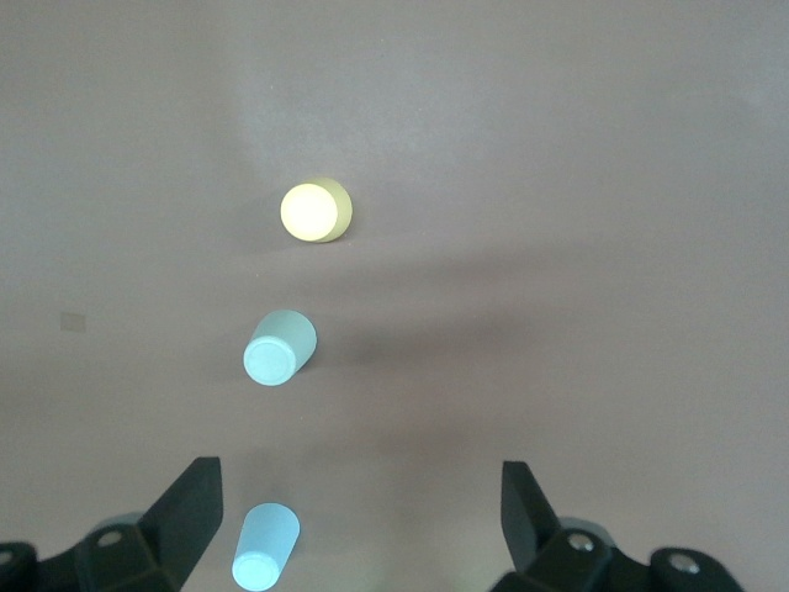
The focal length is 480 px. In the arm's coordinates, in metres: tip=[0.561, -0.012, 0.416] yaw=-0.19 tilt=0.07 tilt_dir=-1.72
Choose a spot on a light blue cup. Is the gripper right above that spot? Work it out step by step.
Light blue cup: pixel (284, 342)
Spot straight below the gripper: (384, 283)
Offset right in the image ~ -0.105 m
Offset up in the image ~ -0.050 m
Image right, in the arm's axes = (cos(yaw), sin(yaw)) = (cos(-0.19), sin(-0.19)) = (0.982, -0.189)
Image up, in the arm's axes = (-sin(yaw), cos(yaw)) = (0.189, 0.982)
Move = offset right * image right + offset up * image up = -0.105 * (0.982, -0.189) + (-0.050) * (0.189, 0.982) = (-0.113, -0.029) m
Goal = tip + move = (0.561, -0.012) + (-0.113, -0.029) = (0.448, -0.041) m
Distance to move = sqrt((-0.113)**2 + (-0.029)**2) = 0.117 m
Lined up (within 0.02 m)? 0.117 >= 0.02, so no
